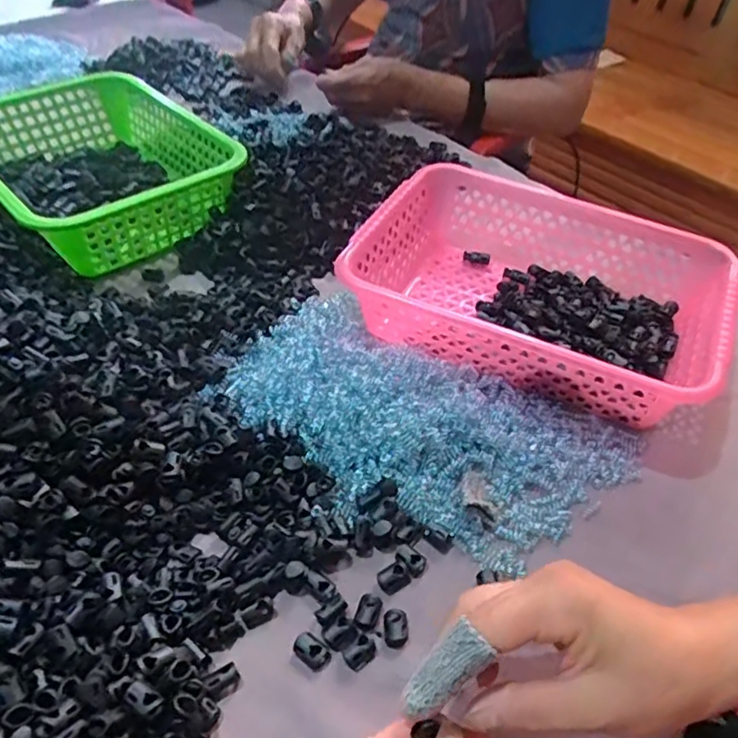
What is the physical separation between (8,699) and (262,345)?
29.8cm

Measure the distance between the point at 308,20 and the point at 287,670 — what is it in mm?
1042

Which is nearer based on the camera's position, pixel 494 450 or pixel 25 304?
pixel 494 450

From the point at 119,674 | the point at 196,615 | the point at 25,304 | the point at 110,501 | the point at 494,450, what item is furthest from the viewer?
the point at 25,304

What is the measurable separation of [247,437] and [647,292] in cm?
41.5

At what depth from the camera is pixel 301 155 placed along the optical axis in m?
0.696

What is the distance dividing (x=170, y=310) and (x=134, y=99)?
1.195 feet

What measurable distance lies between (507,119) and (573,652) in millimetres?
928

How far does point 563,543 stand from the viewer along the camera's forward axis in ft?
1.326

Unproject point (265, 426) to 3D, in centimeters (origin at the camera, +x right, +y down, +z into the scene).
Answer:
(-7.6, 4.4, 45.8)

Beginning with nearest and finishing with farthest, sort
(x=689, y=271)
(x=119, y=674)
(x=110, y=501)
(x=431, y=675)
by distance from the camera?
(x=431, y=675)
(x=119, y=674)
(x=110, y=501)
(x=689, y=271)

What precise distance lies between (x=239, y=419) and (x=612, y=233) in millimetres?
387

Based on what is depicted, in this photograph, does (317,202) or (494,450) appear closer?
(494,450)

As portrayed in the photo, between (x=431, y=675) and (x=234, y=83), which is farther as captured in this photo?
(x=234, y=83)

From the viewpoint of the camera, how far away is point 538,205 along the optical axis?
1.950 feet

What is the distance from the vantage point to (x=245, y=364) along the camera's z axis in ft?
1.691

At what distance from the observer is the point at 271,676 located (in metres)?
0.347

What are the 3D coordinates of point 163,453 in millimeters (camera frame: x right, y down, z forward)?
(-139, 59, 425)

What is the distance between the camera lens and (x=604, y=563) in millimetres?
398

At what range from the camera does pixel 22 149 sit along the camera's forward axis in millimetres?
781

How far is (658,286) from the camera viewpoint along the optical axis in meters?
0.588

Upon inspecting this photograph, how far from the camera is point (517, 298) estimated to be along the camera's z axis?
1.881 ft

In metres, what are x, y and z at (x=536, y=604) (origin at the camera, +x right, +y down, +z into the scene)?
(0.072, 0.101, 0.249)
